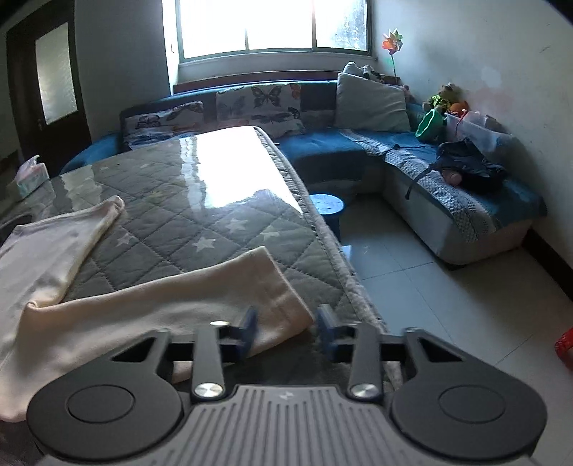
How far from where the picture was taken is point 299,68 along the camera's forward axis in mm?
2234

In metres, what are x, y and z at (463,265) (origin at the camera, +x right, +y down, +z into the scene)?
(0.887, 0.085, 1.118)

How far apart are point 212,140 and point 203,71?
2.21m

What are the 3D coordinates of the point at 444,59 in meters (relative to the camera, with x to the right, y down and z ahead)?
(1.213, -1.449, 1.382)

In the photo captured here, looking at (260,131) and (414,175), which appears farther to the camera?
(414,175)

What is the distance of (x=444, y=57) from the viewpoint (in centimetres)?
137.4

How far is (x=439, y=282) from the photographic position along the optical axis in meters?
1.07

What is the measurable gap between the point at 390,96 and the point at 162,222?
6.821 feet

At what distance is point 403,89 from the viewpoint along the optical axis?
5.959 feet

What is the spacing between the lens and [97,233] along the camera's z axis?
264 mm

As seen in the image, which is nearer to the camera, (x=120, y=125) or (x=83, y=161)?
(x=83, y=161)

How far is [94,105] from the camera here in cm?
149.8

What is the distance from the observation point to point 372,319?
17.7 centimetres

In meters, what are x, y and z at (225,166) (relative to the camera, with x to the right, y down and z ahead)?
(-0.097, -0.129, 0.399)

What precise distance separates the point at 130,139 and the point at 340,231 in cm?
155.1

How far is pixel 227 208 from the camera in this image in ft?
0.97

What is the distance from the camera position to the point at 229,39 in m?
2.03

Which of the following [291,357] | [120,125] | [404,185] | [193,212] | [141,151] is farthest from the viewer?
[120,125]

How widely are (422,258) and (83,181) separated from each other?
4.446ft

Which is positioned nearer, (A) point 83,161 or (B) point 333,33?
(A) point 83,161

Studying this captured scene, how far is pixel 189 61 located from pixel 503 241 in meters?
2.95

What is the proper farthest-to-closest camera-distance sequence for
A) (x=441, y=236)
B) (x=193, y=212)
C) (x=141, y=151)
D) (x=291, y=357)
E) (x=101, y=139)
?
(x=101, y=139)
(x=441, y=236)
(x=141, y=151)
(x=193, y=212)
(x=291, y=357)

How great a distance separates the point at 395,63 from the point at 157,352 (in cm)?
285.0
